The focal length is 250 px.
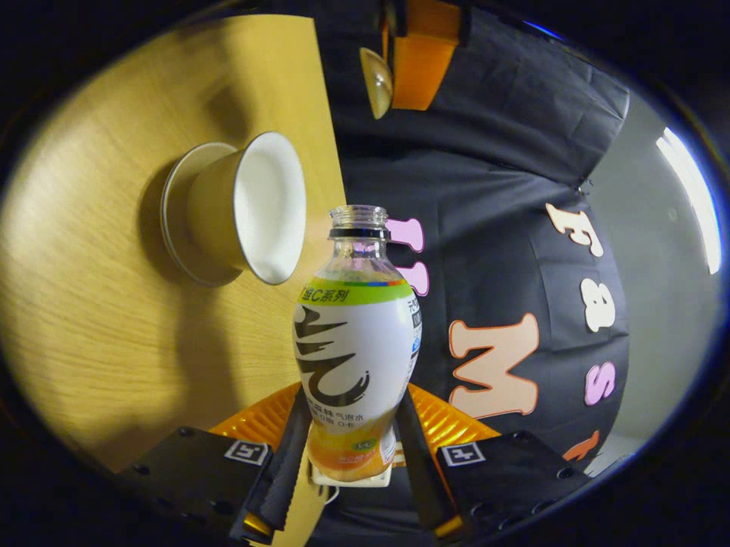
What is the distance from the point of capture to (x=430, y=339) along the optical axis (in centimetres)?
64.9

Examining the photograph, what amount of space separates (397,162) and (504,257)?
0.560 metres

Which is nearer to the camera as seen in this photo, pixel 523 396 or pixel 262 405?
pixel 262 405

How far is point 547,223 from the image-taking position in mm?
810

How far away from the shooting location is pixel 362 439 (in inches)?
3.98

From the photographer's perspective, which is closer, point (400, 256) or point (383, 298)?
point (383, 298)

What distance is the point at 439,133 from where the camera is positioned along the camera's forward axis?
2.451 ft

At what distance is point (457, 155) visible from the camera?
0.836 metres

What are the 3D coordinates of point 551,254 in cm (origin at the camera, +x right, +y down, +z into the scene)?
(72.6, -9.1, 73.6)

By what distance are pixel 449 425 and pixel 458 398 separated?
606 mm

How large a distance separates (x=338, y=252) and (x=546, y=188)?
127.9 cm

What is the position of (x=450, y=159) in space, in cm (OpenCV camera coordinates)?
(34.7, -52.5, 83.7)

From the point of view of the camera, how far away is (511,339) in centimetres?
58.8

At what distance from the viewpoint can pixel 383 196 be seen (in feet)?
2.835

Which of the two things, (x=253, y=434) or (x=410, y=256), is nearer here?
(x=253, y=434)

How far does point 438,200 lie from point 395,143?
0.302m

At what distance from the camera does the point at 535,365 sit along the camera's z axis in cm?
55.5

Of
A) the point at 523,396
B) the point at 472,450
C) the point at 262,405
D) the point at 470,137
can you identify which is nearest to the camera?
the point at 472,450

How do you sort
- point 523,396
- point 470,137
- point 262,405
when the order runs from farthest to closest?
1. point 470,137
2. point 523,396
3. point 262,405

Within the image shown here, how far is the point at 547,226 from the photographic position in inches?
31.62

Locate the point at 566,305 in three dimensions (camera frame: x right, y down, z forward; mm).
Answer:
(716, 123, 634)

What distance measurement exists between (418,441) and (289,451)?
51 mm

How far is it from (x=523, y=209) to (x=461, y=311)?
63.5 centimetres
